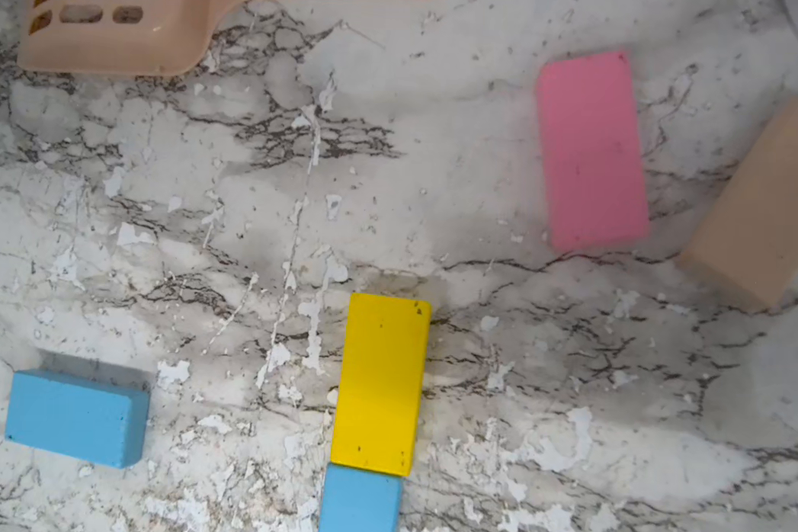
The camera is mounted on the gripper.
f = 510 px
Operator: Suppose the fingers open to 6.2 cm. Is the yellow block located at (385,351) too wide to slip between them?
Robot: No
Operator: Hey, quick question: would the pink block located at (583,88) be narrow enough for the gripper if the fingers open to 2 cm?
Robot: No
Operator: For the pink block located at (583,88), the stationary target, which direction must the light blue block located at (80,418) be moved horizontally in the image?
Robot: Right
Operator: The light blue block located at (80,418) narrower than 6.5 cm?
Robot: Yes
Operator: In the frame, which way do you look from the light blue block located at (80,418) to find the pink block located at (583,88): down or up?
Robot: Up
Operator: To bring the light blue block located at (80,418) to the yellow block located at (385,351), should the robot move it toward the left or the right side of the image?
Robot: Right
